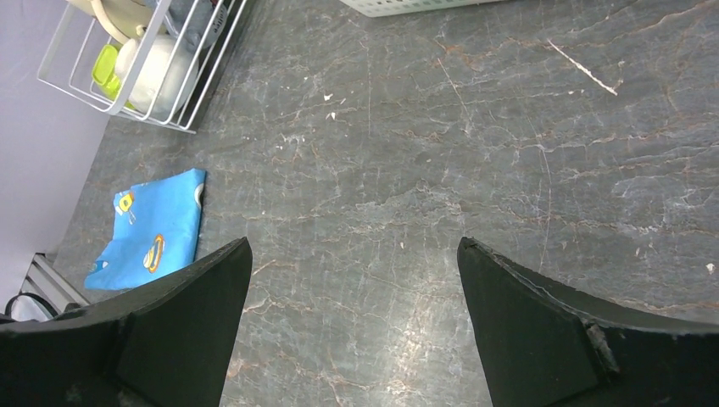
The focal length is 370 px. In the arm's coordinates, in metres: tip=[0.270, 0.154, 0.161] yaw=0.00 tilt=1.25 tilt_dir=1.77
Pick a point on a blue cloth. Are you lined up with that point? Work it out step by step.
Blue cloth: pixel (151, 248)
Spot straight below the gripper: (458, 280)
Gap right in the picture ~ -0.380 m
Gap up in the picture ~ 0.058 m
Picture right, in the arm's axes = (cos(yaw), sin(yaw)) = (cos(0.00), sin(0.00)) = (1.000, 0.000)
Picture up, in the arm's axes = (-sin(yaw), cos(yaw)) = (0.000, 1.000)
Move = gap right * picture right + gap up * picture up = -0.380 * (1.000, 0.000) + 0.058 * (0.000, 1.000) = (-0.380, 0.058) m
New position = tip + move = (0.270, 0.154) + (-0.380, 0.058) = (-0.110, 0.212) m
Length of the move = sqrt((-0.380)**2 + 0.058**2) = 0.384 m
Lined up (within 0.02 m)? 0.384 >= 0.02, so no
